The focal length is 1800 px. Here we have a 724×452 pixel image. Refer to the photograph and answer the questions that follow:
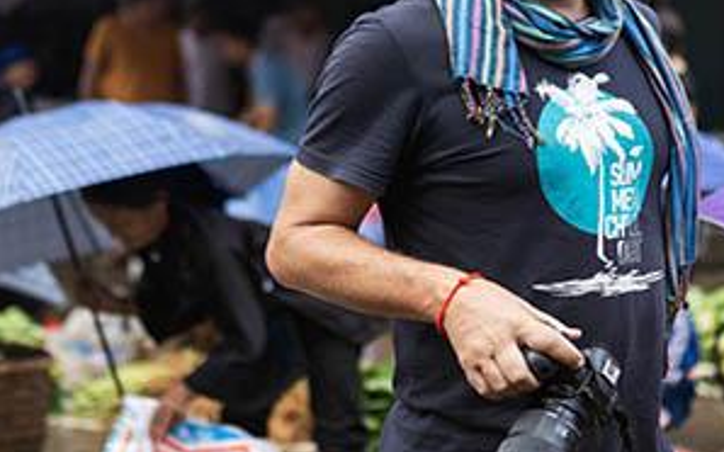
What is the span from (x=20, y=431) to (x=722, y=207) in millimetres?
3713

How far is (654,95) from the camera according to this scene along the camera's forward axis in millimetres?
2862

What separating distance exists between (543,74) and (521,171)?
16 cm

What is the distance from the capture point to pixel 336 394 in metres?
5.56

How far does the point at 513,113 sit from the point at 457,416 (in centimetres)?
47

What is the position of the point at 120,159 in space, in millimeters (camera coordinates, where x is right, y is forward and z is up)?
(-774, 5739, 214)

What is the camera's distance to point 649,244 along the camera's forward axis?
2834mm

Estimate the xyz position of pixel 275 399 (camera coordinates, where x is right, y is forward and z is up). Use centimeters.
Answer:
(-27, 571, -55)

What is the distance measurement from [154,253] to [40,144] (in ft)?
2.04

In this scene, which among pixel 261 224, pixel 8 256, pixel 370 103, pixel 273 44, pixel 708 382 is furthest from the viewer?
pixel 273 44

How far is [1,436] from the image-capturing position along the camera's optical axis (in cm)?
678

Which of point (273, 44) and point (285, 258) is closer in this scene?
point (285, 258)

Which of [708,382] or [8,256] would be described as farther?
[708,382]

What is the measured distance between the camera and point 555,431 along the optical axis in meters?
2.40

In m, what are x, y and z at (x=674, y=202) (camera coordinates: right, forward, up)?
(0.50, 2.90, 0.04)

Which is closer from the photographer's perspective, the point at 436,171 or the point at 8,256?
the point at 436,171

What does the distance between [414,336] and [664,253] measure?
0.43m

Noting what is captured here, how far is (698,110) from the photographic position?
1489cm

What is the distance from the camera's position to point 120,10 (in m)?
14.6

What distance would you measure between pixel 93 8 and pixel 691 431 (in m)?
10.1

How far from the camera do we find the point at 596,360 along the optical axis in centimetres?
251

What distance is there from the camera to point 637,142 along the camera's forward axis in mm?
2777

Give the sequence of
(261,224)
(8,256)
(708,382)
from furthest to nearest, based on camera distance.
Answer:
(708,382) → (8,256) → (261,224)
